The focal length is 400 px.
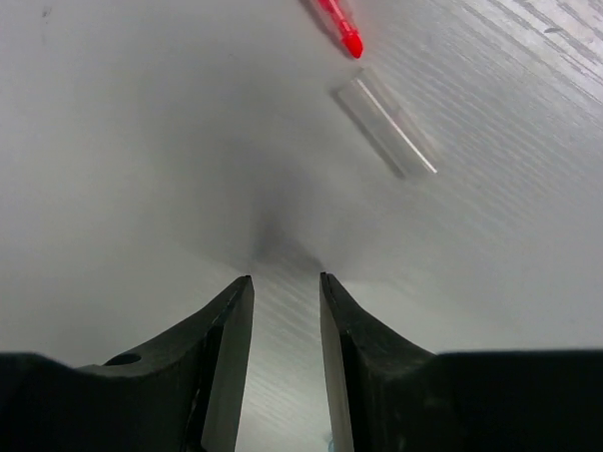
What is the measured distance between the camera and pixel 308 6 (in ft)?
0.382

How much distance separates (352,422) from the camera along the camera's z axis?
0.206 ft

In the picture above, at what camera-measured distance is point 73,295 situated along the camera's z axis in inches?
6.77

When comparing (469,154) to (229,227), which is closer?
(469,154)

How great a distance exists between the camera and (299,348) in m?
0.170

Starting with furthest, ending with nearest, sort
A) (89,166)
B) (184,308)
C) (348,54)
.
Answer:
(184,308)
(89,166)
(348,54)

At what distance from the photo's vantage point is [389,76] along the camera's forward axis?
0.122 m

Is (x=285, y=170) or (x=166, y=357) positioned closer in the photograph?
(x=166, y=357)

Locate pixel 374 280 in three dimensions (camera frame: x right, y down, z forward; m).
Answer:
(0.028, 0.021, 0.152)

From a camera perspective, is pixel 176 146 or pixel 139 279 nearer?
pixel 176 146

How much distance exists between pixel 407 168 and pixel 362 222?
2.5 cm

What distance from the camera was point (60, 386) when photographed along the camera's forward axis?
0.037 metres

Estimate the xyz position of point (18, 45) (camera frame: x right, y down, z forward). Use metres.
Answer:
(-0.094, -0.060, 0.131)

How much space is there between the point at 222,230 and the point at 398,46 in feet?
0.287

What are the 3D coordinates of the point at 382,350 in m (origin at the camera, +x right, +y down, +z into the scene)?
(0.016, 0.025, 0.078)

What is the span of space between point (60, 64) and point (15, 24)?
17mm

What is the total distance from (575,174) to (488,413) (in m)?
0.126

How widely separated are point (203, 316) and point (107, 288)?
8.8 cm

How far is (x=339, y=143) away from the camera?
0.434ft

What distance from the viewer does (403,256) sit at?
14.7 centimetres

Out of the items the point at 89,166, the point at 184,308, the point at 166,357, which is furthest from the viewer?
the point at 184,308

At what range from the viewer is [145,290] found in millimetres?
166
